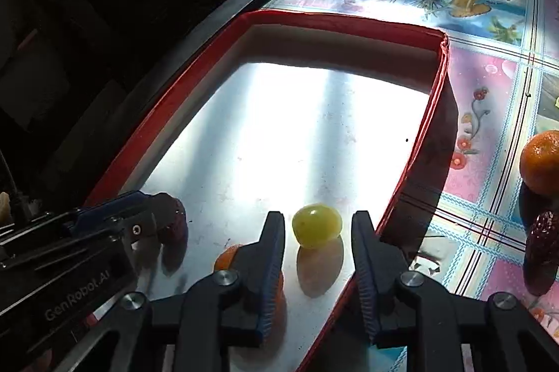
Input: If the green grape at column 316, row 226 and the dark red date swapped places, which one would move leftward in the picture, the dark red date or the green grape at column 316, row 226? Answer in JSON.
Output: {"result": "the green grape"}
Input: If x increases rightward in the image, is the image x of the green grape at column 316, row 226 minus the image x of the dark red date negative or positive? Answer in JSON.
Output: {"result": "positive"}
